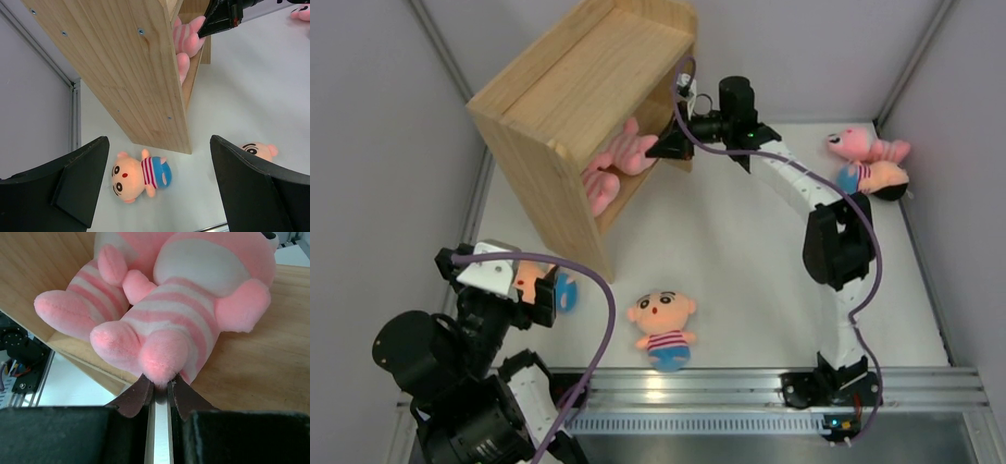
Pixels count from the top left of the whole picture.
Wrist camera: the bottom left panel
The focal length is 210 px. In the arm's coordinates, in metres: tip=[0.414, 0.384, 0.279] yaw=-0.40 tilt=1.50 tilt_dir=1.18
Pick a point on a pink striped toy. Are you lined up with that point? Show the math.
Pink striped toy: at (209, 291)
Spot straight below the gripper: (162, 368)
Offset right in the image ≈ 0.041 m
Offset up in the image ≈ 0.053 m
Image right, in the arm's axes = (cos(yaw), sin(yaw)) = (cos(-0.40), sin(-0.40)) = (0.921, -0.389)
Image up, in the arm's axes = (-sin(yaw), cos(yaw)) = (0.389, 0.921)
Move = offset right · image right + offset up · image up = 0.041 · (0.921, -0.389) + 0.053 · (0.389, 0.921) = (0.058, 0.033) m
New position = tip + move = (0.414, 0.384) + (0.058, 0.033) = (0.472, 0.417) m
Distance to move = √(0.058² + 0.033²) = 0.067 m
Lined up (within 0.02 m)? 0.067 ≥ 0.02, so no
